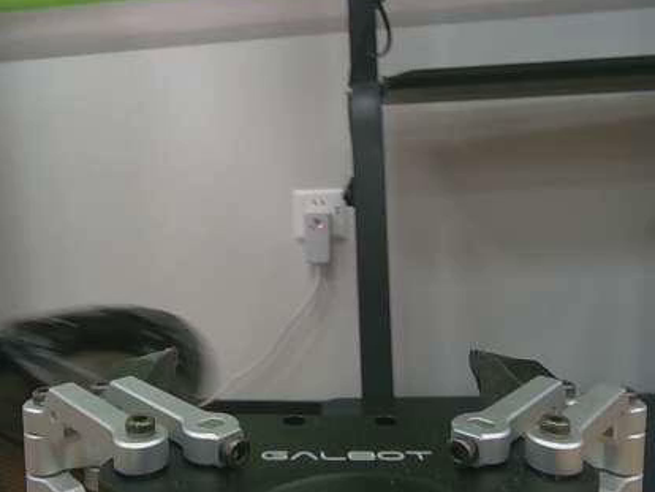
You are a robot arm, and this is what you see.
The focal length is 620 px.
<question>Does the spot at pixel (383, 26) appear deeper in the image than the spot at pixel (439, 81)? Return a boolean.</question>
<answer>True</answer>
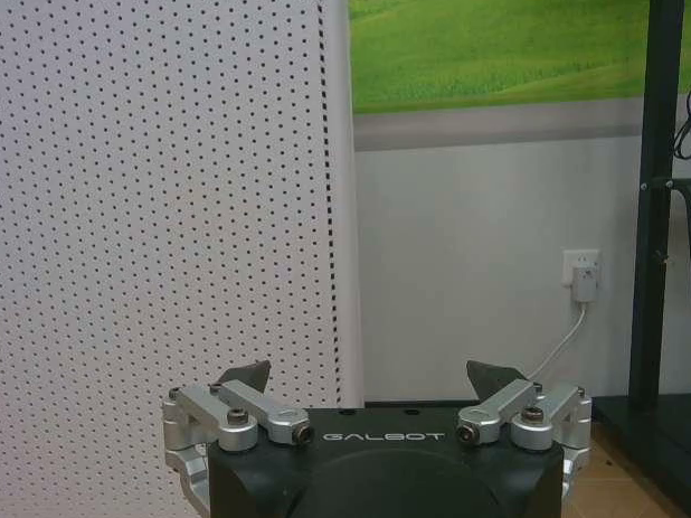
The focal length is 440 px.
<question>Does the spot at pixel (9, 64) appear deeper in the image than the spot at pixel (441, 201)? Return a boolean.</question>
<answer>False</answer>
